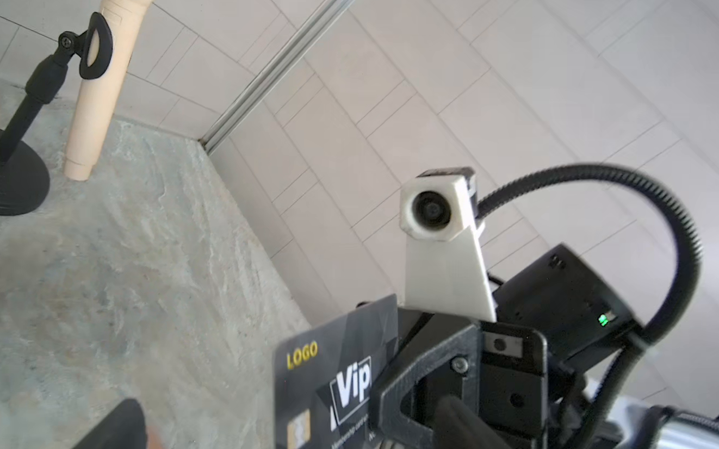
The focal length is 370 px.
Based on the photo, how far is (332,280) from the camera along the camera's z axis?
79.4 cm

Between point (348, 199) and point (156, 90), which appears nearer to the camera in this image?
point (156, 90)

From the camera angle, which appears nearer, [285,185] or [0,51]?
[0,51]

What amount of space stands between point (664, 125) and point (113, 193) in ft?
2.828

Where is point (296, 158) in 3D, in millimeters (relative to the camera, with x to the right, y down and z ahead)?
(-145, -137, 796)

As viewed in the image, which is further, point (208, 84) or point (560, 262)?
point (208, 84)

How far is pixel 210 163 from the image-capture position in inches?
29.21

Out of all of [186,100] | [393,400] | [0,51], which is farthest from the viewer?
[186,100]

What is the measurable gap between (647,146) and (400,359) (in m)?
0.707

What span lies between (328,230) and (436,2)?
1.565 feet

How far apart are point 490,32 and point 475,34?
0.025 m

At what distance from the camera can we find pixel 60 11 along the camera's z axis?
402 mm

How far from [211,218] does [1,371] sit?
15.85 inches

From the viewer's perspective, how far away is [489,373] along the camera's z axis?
0.212 meters

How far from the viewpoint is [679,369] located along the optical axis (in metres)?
0.705

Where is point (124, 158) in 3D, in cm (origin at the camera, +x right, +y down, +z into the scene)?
(-37.0, -9.7, 51.1)

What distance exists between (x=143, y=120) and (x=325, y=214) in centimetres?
41.3

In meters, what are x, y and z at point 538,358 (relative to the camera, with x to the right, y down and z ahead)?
(0.087, 0.063, 0.211)

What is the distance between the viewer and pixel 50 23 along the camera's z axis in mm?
404

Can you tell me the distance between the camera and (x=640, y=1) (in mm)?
687

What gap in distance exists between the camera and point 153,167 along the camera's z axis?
560 mm

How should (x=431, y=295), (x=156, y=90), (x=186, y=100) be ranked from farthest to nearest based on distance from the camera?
(x=186, y=100)
(x=156, y=90)
(x=431, y=295)

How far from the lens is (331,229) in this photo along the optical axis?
78.9 cm
